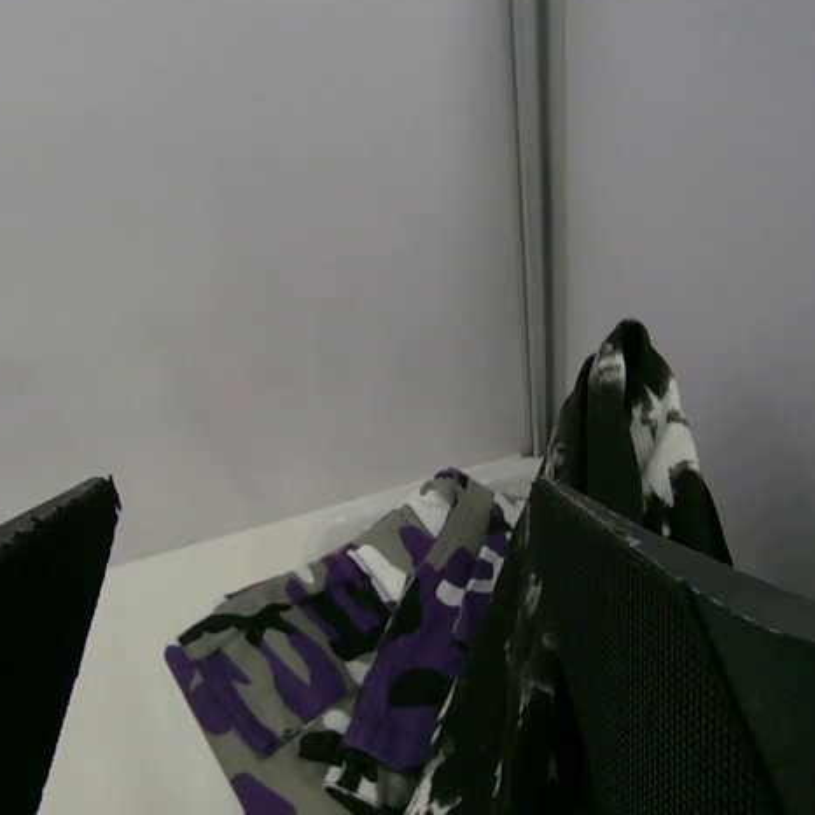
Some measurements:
The fingertips would draw level with the purple camouflage trousers at (x=319, y=675) after a forward move of 6.3 cm.
